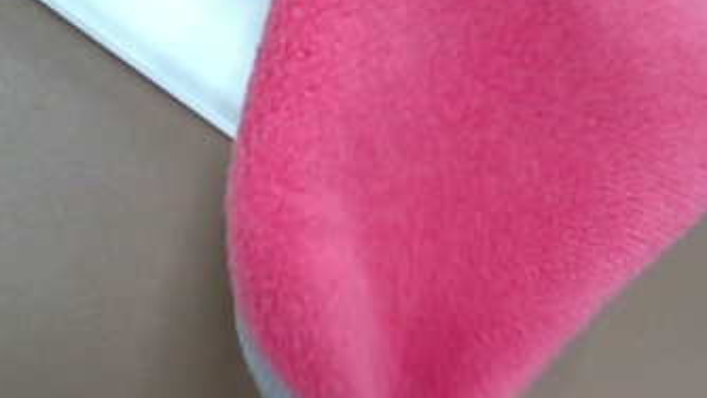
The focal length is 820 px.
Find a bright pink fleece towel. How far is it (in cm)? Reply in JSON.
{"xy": [517, 75], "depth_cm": 15.6}
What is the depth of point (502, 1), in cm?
15.1
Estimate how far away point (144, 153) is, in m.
0.252
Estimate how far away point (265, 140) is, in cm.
14.4
